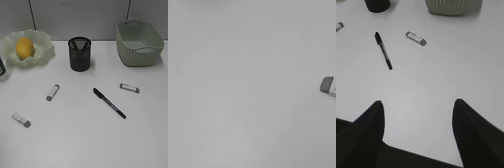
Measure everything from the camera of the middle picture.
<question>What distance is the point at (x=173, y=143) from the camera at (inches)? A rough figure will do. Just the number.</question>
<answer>14</answer>
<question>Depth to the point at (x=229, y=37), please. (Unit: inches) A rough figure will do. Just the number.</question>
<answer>16</answer>
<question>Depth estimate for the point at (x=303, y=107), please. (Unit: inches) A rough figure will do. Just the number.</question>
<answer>14</answer>
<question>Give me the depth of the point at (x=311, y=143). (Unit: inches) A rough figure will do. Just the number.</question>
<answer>14</answer>
